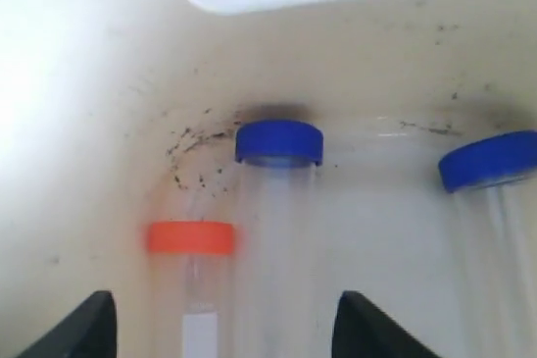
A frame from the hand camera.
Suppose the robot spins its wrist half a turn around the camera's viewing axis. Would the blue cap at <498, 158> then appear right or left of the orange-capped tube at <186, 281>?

Left

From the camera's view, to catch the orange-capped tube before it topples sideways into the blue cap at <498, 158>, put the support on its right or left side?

Right

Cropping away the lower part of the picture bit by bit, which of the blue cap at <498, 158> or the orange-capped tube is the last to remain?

The blue cap

